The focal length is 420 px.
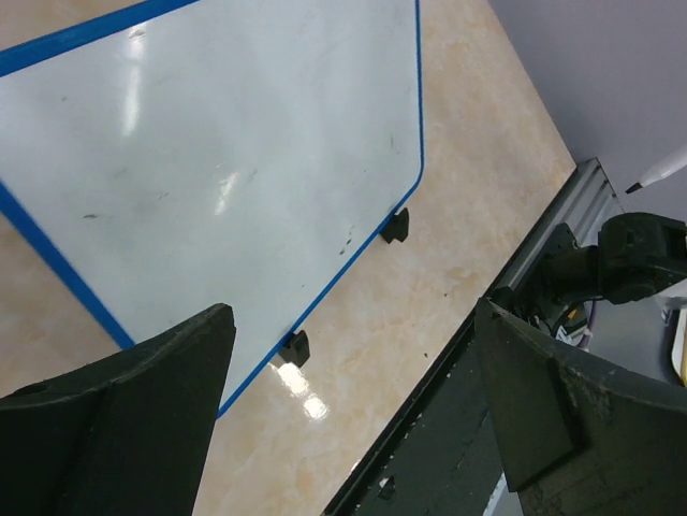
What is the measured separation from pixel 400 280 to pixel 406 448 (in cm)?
14.9

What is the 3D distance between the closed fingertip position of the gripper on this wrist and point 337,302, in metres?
0.21

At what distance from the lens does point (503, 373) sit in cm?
11.8

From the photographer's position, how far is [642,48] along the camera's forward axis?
0.60 metres

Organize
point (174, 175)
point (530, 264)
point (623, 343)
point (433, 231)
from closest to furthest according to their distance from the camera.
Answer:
1. point (174, 175)
2. point (433, 231)
3. point (530, 264)
4. point (623, 343)

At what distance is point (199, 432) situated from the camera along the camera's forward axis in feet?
0.38

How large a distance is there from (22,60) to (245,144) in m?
0.10

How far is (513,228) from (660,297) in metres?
0.42

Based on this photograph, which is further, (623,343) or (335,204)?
(623,343)

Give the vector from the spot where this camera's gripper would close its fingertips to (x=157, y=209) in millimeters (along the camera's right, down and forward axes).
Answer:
(-84, -41, 31)

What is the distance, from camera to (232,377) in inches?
10.14

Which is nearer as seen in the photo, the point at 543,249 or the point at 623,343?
the point at 543,249

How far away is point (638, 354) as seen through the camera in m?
0.65

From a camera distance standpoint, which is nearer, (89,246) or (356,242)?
(89,246)

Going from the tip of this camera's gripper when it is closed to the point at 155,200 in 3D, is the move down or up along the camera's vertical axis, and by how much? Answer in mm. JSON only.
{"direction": "up", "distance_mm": 44}

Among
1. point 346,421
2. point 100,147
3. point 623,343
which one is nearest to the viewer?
point 100,147

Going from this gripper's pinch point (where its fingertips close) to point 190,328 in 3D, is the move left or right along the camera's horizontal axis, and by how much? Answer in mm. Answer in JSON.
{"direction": "left", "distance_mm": 44}

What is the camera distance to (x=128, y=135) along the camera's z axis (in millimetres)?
161

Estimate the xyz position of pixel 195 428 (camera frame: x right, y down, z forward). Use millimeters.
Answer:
(-42, 46, 114)

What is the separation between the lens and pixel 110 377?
0.271ft

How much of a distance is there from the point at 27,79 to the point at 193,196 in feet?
0.25

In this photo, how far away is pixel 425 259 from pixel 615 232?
21.2 centimetres

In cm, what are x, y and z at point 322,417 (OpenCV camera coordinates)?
(-2.0, 12.2, 32.3)

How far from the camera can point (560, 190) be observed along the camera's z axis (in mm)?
645

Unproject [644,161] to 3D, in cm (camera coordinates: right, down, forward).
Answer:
(48.5, -15.9, 67.9)

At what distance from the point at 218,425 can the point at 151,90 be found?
211 millimetres

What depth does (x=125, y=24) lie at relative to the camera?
149 mm
